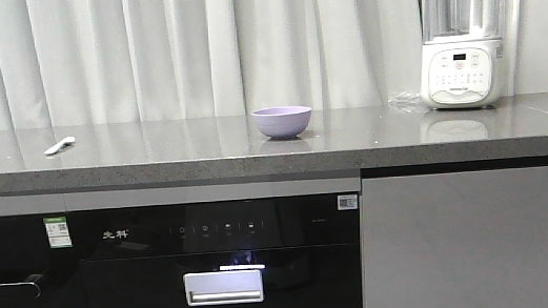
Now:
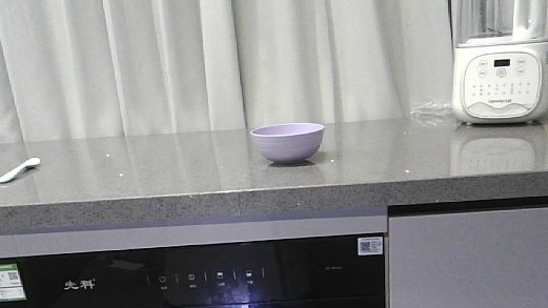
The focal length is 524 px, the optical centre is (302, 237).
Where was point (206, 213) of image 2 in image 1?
[218, 175]
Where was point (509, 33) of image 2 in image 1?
[467, 31]
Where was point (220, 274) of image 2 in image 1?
[228, 226]
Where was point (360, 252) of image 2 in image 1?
[339, 207]
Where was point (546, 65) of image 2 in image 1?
[496, 59]
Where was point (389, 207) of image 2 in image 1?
[361, 170]
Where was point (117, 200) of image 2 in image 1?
[147, 164]
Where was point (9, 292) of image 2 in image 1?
[59, 241]
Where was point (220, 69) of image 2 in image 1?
[223, 64]
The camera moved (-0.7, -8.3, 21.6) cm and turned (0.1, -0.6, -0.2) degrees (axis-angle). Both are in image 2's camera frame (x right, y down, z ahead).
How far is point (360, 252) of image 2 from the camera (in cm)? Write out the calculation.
Match in image 1: (339, 207)
Lens distortion: small
Corrected for the turn = (339, 207) rotated by (-0.1, 0.6, 0.2) degrees = (345, 208)
Disparity in y = 208 − 252 = -44 px
Pixels from centre = 208 − 237 = -29 px
Depth = (focal length × move down − pixels from centre × move ahead) ÷ disparity = (524 × (-8.3) − (-29) × 21.6) ÷ (-44) = (-4349.2 − (-626.4)) ÷ (-44) = -3722.8 ÷ (-44) = 84.6 cm
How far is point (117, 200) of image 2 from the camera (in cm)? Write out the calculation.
Match in image 1: (147, 164)
Lens distortion: small
Corrected for the turn = (147, 164) rotated by (-0.1, 0.6, 0.2) degrees = (153, 165)
Disparity in x = 153 − 117 = 36 px
Pixels from centre = 153 − 302 = -149 px
Depth = (focal length × move right − pixels from centre × move ahead) ÷ disparity = (524 × (-0.7) − (-149) × 21.6) ÷ 36 = (-366.8 − (-3218.4)) ÷ 36 = 2851.6 ÷ 36 = 79.2 cm
